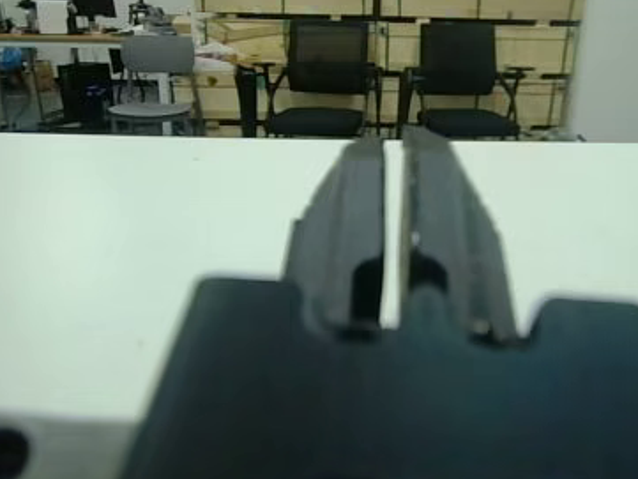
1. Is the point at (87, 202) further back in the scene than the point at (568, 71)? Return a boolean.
false
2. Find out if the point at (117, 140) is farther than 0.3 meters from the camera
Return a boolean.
true
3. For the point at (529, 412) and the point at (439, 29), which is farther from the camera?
the point at (439, 29)
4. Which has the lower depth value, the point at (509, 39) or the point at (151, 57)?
the point at (151, 57)
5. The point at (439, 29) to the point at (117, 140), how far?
2.30 meters
